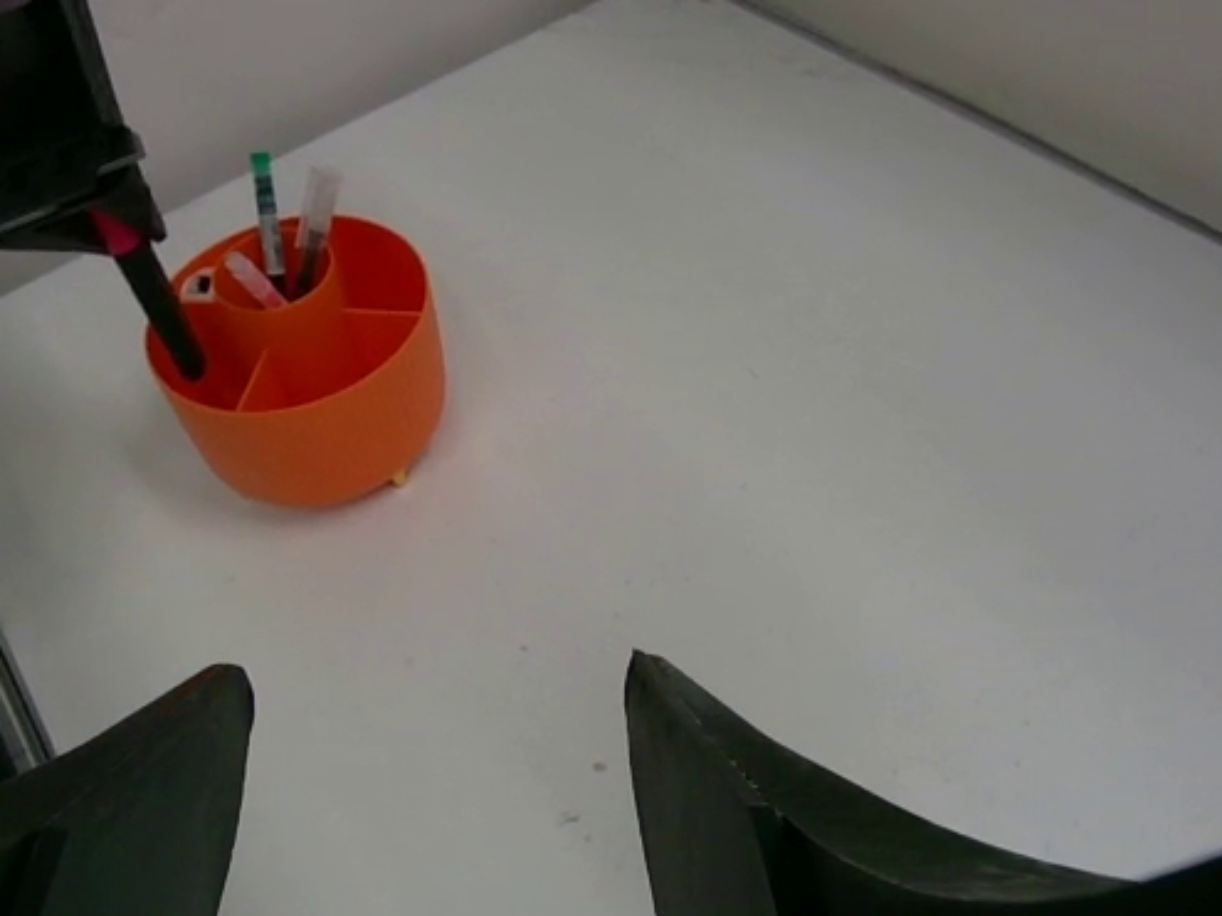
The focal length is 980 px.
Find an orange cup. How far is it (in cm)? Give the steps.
Location: (314, 406)
Opposite edges: (161, 385), (440, 347)
Apparent size = sqrt((440 - 161)^2 + (385 - 347)^2) = 282 px
True size: about 14.2 cm
Distance from the camera = focal length * true size / apparent size = 980 * 14.2 / 282 = 49.3 cm
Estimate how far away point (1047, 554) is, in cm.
46.4
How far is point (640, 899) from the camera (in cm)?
39.9
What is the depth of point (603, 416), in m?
0.548
